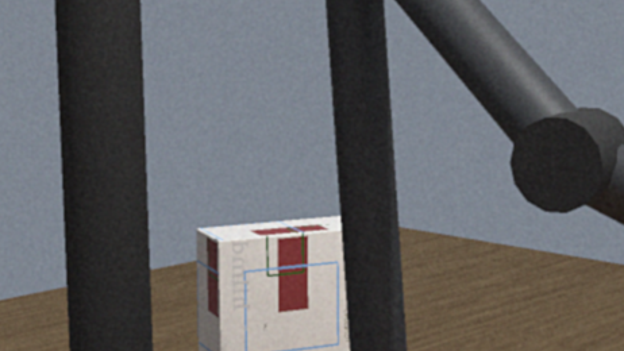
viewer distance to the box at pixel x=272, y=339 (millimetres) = 1287
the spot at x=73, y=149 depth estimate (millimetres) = 1013
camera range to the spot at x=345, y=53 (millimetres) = 962
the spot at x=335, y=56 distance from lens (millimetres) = 968
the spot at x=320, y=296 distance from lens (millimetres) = 1300
